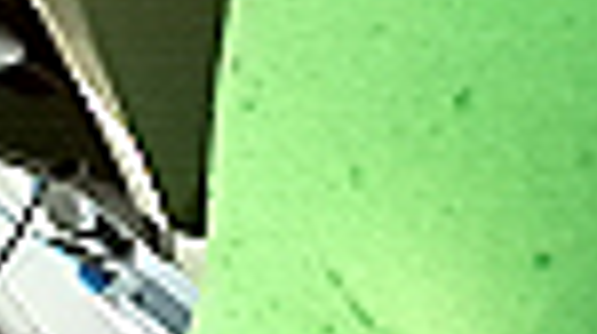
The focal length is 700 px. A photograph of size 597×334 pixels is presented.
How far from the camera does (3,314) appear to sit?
998 millimetres

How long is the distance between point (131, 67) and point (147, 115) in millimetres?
15

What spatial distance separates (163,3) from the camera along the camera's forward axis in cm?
18.2

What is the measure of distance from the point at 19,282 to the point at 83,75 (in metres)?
0.91

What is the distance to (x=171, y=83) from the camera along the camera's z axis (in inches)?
7.66

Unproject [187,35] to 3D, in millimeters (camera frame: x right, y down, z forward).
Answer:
(-29, -36, 192)

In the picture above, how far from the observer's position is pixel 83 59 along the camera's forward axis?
0.591ft

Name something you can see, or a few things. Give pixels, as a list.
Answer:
- bright green sponge (553, 123)

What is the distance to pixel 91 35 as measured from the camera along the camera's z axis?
174 millimetres

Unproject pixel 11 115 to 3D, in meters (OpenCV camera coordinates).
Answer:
(-0.073, -0.014, 0.192)

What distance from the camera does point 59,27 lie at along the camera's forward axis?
0.17 meters

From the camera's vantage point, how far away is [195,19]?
0.19m

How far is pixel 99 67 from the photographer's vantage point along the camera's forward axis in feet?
0.59
